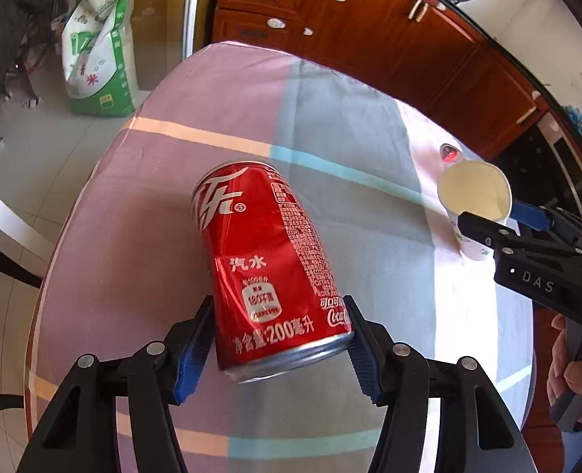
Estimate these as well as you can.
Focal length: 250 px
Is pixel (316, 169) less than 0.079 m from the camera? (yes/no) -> No.
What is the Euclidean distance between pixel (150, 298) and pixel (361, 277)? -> 0.139 m.
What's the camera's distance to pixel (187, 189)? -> 0.154 m.
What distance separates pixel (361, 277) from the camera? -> 0.170 m.
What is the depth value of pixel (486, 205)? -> 0.154 m.
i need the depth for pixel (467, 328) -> 0.187 m.
